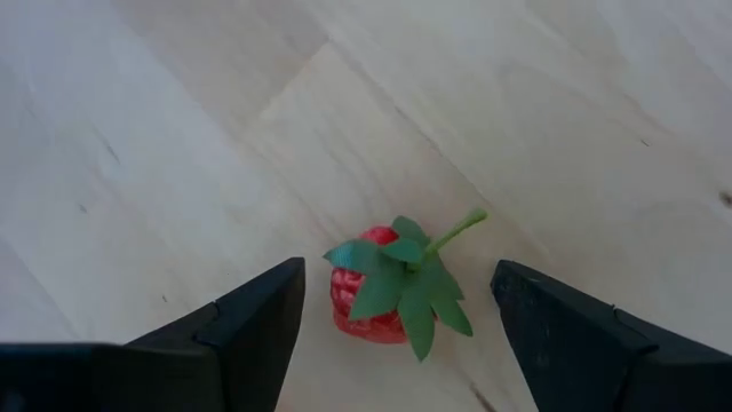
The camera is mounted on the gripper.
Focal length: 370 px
Query: How far is it from the fingertips to the small red strawberry located at 395,287? No need to be exact.
Result: 2 centimetres.
